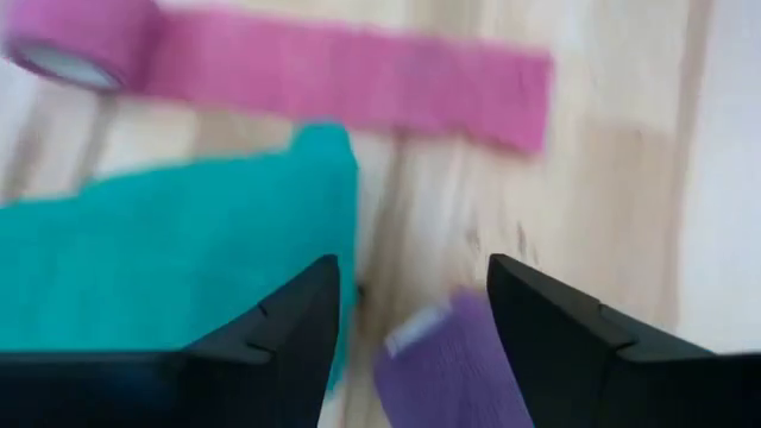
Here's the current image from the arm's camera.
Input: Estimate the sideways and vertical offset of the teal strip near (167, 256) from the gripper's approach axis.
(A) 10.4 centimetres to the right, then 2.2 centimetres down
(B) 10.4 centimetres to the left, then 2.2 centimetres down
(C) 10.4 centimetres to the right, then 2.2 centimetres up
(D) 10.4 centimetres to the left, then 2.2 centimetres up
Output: (B)
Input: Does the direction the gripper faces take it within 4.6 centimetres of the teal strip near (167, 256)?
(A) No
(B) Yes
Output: (A)
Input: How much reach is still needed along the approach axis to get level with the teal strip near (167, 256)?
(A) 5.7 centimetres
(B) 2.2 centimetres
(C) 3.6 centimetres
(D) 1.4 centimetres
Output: (A)
